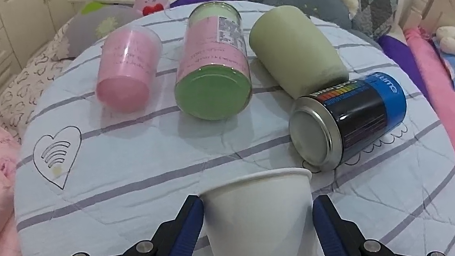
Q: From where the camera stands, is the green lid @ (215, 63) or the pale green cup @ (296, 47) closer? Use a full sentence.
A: For the green lid @ (215, 63) versus the pale green cup @ (296, 47), closer to the camera is the green lid.
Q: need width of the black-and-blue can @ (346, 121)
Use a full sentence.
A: The span of the black-and-blue can @ (346, 121) from edge to edge is 5.8cm.
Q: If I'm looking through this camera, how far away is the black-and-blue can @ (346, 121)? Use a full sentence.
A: The distance between the lens and the black-and-blue can @ (346, 121) is 16.2cm.
